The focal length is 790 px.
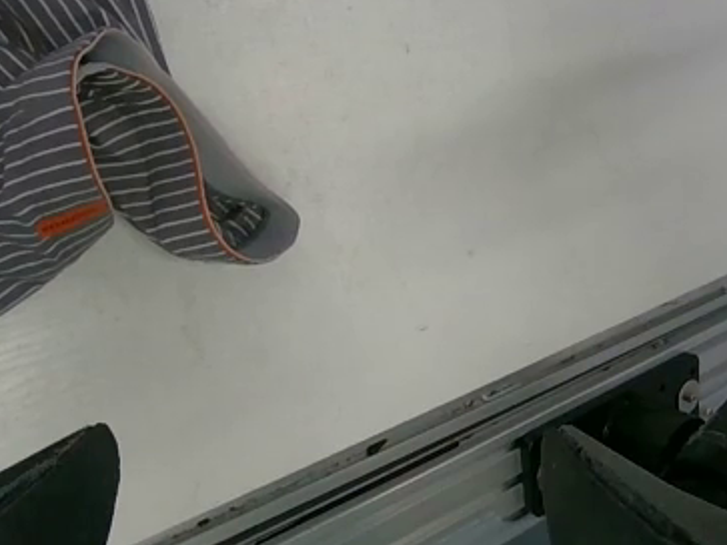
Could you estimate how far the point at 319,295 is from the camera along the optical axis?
449mm

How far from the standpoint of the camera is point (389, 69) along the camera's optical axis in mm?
453

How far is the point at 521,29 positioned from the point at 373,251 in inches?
6.68

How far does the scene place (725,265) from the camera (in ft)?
2.20

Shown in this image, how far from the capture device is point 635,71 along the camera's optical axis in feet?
1.86

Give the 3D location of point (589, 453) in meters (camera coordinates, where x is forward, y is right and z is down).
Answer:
(0.123, 0.036, 0.029)

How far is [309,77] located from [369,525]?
278 millimetres

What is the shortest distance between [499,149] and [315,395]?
0.19 meters

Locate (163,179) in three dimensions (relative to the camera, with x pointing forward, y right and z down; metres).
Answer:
(0.356, -0.089, -0.041)

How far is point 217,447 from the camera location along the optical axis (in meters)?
0.43

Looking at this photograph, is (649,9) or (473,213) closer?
(473,213)

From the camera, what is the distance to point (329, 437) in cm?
46.8

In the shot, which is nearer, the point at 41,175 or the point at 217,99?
the point at 41,175

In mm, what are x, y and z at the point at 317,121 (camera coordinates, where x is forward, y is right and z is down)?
(432, -25, -80)

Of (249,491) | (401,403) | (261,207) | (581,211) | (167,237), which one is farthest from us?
(581,211)

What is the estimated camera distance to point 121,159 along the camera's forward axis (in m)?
0.35

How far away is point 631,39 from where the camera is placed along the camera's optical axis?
1.837 feet

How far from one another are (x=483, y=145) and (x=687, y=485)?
0.864ft

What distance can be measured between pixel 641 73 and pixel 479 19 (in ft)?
0.51

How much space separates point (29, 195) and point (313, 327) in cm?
18.4

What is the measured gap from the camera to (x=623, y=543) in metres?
0.10

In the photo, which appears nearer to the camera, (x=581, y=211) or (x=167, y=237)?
(x=167, y=237)

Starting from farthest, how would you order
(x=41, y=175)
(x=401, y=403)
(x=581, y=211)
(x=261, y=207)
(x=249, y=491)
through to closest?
1. (x=581, y=211)
2. (x=401, y=403)
3. (x=249, y=491)
4. (x=261, y=207)
5. (x=41, y=175)
